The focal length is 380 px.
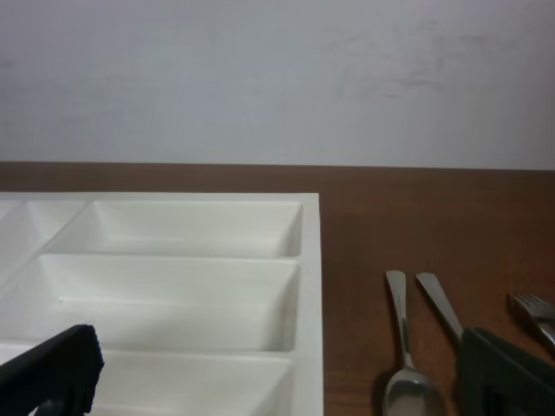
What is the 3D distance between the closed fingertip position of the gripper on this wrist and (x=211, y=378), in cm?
17.0

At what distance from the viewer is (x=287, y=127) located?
1.962ft

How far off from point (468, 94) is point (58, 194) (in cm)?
56.8

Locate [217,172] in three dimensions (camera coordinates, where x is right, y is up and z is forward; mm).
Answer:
(-97, 58, 612)

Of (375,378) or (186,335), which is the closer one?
(375,378)

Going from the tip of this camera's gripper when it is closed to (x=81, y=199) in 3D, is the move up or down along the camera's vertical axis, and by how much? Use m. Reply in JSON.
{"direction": "up", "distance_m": 0.045}

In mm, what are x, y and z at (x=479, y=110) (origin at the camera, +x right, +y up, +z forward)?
(296, 144, 550)

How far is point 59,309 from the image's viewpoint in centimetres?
34.8

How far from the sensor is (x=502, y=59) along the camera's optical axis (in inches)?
20.27

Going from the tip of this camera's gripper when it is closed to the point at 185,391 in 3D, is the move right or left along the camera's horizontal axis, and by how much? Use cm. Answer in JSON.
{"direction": "left", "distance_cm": 6.0}

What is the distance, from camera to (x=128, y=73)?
0.585 meters

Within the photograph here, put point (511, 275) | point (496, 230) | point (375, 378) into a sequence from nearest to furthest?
point (375, 378), point (511, 275), point (496, 230)

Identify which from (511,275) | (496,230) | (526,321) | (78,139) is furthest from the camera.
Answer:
(78,139)

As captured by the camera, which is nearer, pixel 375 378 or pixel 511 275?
pixel 375 378

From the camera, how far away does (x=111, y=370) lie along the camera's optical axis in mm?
245

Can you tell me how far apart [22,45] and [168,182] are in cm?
31.8

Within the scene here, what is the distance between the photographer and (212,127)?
61.3cm

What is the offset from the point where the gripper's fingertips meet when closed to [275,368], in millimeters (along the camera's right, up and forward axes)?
(0, -65, 137)

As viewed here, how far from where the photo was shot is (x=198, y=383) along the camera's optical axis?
24.4 cm

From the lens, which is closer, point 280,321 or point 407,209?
point 280,321

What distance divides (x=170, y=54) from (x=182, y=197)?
26.3cm

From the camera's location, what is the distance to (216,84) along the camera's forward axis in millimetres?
578

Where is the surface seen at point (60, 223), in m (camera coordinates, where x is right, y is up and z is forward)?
(-0.256, -0.018, 0.438)

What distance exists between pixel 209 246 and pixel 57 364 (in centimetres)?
35.7

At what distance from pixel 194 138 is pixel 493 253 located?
462 millimetres

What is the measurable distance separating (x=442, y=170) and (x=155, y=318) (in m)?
0.480

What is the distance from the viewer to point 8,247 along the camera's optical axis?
0.406 meters
